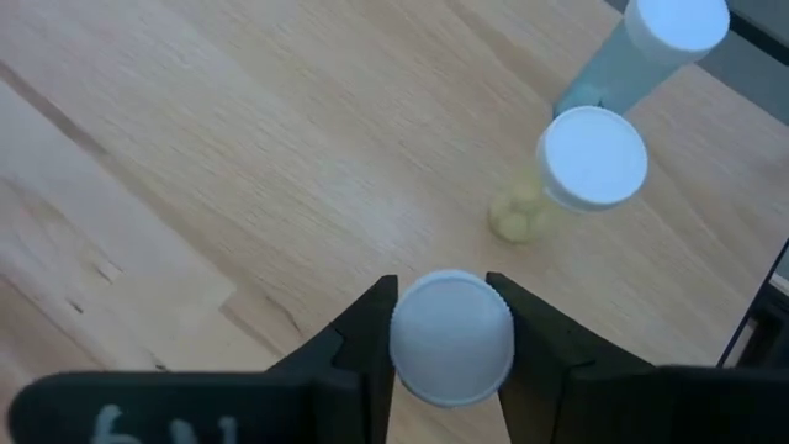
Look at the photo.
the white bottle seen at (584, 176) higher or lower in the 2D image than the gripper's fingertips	higher
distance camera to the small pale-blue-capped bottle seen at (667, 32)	0.106 m
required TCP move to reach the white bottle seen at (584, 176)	0.034 m to the right, 0.033 m up, 0.003 m back
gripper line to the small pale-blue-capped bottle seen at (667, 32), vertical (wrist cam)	0.067 m up
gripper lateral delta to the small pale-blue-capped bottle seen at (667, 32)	0.061 m to the right
